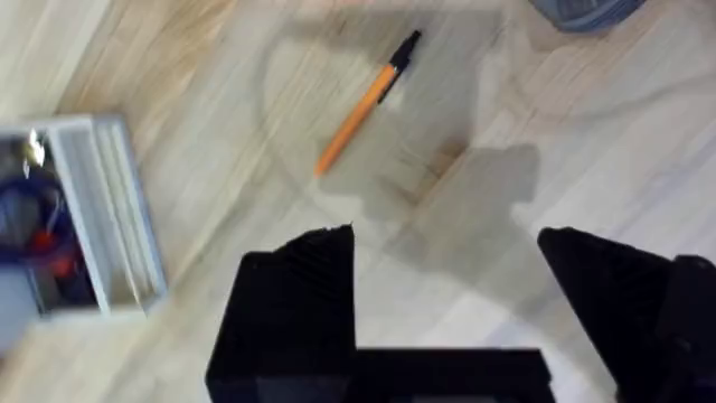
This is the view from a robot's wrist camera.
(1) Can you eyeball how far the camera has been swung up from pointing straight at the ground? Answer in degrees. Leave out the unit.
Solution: 16
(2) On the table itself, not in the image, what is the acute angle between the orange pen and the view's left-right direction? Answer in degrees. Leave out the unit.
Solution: 52
